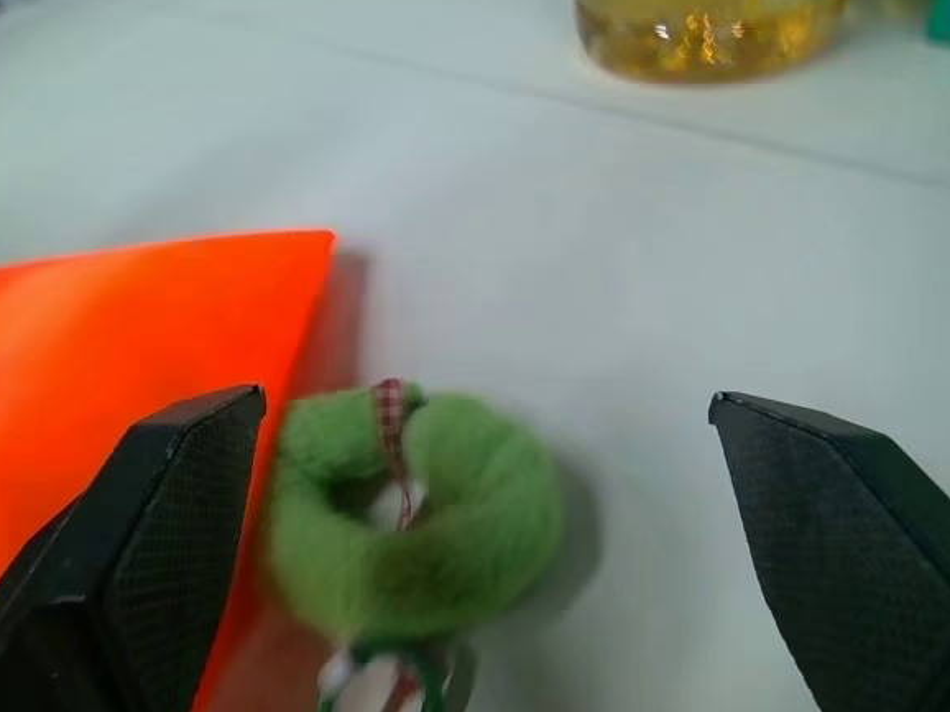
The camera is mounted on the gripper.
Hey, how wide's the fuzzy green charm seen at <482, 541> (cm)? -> I'd put it at 5.7 cm.
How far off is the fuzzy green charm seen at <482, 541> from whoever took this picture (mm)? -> I'd say 116 mm.
